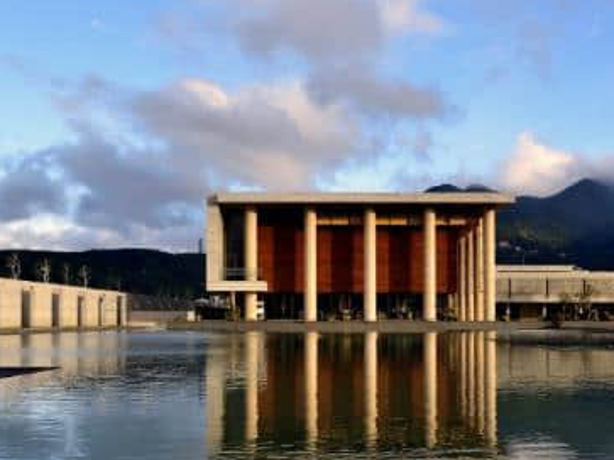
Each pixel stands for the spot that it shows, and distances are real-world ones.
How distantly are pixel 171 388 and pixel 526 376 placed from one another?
1216 cm

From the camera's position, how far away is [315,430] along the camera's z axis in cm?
1757

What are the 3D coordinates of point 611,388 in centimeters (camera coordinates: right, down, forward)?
(877, 456, 2687)

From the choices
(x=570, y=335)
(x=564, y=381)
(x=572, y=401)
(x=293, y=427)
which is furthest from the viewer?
(x=570, y=335)

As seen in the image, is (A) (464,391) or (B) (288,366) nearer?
(A) (464,391)

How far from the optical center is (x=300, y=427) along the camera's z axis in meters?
18.1

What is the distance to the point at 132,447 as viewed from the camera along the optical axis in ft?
51.0

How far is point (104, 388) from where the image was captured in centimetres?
2688

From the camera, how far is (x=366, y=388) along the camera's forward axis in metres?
26.7

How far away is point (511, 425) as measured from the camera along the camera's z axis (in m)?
18.4

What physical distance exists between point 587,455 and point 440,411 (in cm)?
617

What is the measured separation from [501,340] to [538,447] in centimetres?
5222

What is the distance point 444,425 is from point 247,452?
486 cm

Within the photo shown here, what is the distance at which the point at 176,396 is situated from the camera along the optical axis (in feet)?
79.5

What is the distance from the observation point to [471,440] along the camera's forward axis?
16.3m

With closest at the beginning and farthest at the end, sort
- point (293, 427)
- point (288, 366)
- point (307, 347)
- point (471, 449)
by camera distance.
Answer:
point (471, 449)
point (293, 427)
point (288, 366)
point (307, 347)

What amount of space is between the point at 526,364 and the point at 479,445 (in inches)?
914

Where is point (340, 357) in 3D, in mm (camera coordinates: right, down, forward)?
(1568, 5918, 43362)

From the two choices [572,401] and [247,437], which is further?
[572,401]

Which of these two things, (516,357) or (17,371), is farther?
(516,357)

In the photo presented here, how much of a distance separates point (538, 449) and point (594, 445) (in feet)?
3.73

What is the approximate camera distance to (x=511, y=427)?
1809 cm

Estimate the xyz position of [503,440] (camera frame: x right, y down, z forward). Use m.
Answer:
(3.42, 3.67, 16.25)
